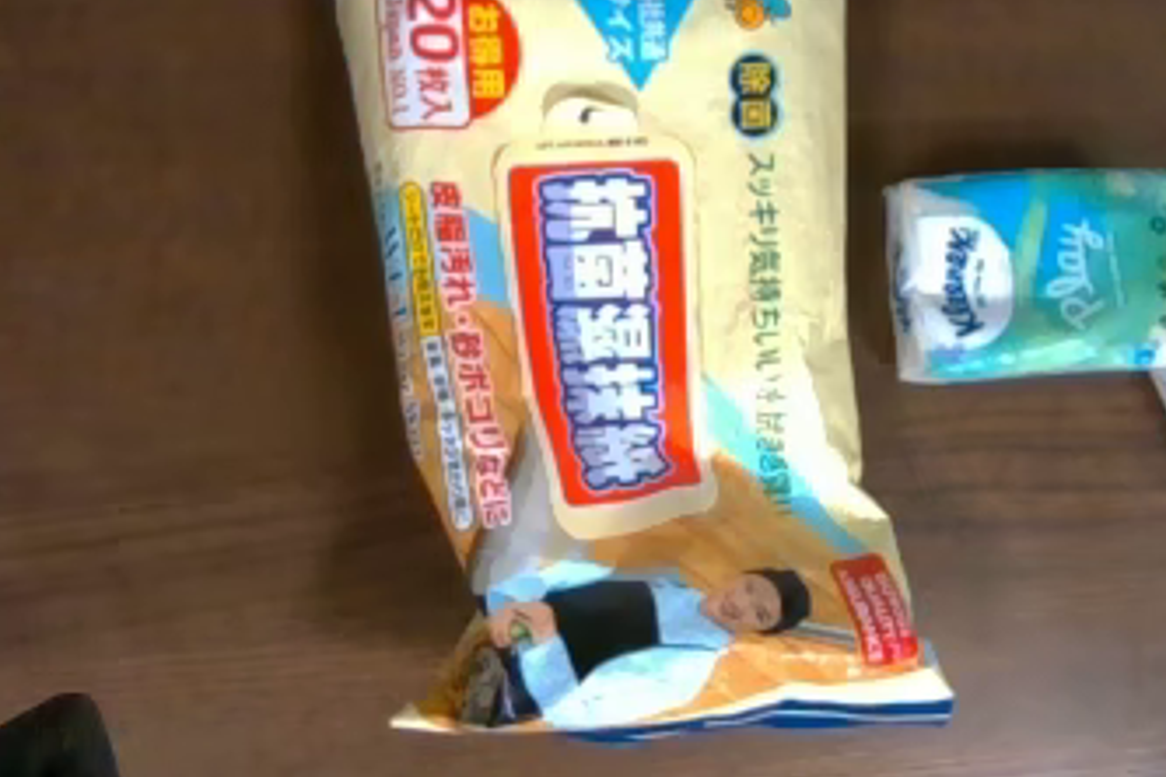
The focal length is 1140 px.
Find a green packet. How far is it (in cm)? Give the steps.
Location: (1034, 250)
Endpoints: (1032, 174), (1044, 373)
Size in pixels = √((1044 - 1032)² + (373 - 174)²) = 199 px
True size ≈ 5.2 cm
Depth = focal length · true size / size in pixels = 1140 · 5.2 / 199 = 29.8 cm
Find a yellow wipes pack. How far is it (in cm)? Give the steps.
Location: (590, 22)
Endpoints: (392, 339), (841, 288)
Size in pixels = √((841 - 392)² + (339 - 288)²) = 452 px
True size ≈ 11.1 cm
Depth = focal length · true size / size in pixels = 1140 · 11.1 / 452 = 28.0 cm
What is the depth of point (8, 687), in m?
0.286
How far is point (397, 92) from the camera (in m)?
0.267
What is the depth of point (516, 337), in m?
0.269
